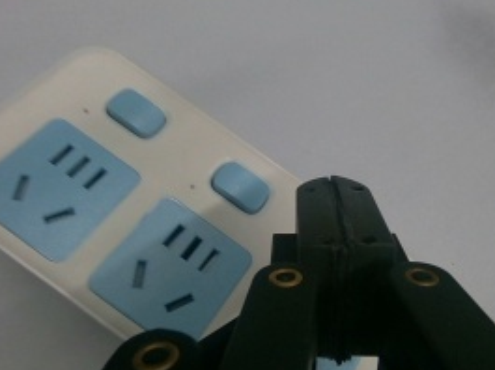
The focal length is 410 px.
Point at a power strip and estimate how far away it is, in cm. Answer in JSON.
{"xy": [98, 178], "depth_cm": 12.1}
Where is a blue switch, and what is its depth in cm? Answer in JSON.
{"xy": [133, 111], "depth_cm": 13.1}
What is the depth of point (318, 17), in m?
0.213
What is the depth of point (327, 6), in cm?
21.8
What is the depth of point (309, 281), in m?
0.072
